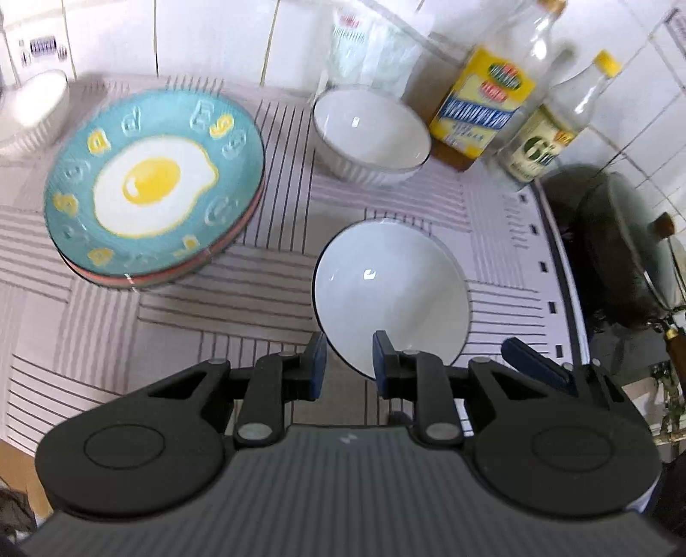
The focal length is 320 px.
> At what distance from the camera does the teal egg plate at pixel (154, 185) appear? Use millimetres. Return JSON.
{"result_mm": 234}
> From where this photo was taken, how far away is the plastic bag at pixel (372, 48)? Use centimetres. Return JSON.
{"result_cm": 27.4}
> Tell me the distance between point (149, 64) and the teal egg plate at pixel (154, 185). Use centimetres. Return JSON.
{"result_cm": 21.8}
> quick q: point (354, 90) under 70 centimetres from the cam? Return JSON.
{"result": true}
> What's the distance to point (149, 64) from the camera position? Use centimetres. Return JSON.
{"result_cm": 28.4}
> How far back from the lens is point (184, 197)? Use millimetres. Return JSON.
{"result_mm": 240}
